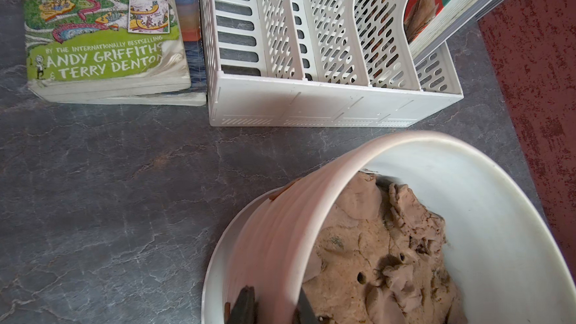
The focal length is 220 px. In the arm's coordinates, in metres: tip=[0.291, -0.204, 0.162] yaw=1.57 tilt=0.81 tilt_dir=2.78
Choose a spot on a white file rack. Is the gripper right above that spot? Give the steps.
White file rack: at (277, 70)
Spot straight below the gripper: (272, 297)
Error right in the image ≈ 0.051 m
Error up in the image ≈ 0.210 m
Image right, in the arm's axes = (cos(yaw), sin(yaw)) = (cos(1.57), sin(1.57)) = (0.001, 1.000)
Image up, in the arm's axes = (-sin(yaw), cos(yaw)) = (-1.000, 0.001)
Move = error right × image right + error up × image up = 0.051 × (0.001, 1.000) + 0.210 × (-1.000, 0.001) = (-0.210, 0.051) m
New position = tip + move = (0.291, -0.204) + (-0.210, 0.051) = (0.081, -0.153) m
Length of the move = √((-0.210)² + 0.051²) = 0.216 m
Lined up (within 0.02 m)? 0.216 ≥ 0.02, so no
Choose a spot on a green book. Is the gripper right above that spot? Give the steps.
Green book: at (105, 47)
Spot straight below the gripper: (272, 297)
Error right in the image ≈ -0.123 m
Error up in the image ≈ 0.184 m
Image right, in the arm's axes = (cos(yaw), sin(yaw)) = (cos(1.57), sin(1.57)) = (0.001, 1.000)
Image up, in the arm's axes = (-sin(yaw), cos(yaw)) = (-1.000, 0.001)
Move = error right × image right + error up × image up = -0.123 × (0.001, 1.000) + 0.184 × (-1.000, 0.001) = (-0.184, -0.123) m
New position = tip + move = (0.291, -0.204) + (-0.184, -0.123) = (0.107, -0.327) m
Length of the move = √((-0.184)² + (-0.123)²) = 0.221 m
Lined up (within 0.02 m)? 0.221 ≥ 0.02, so no
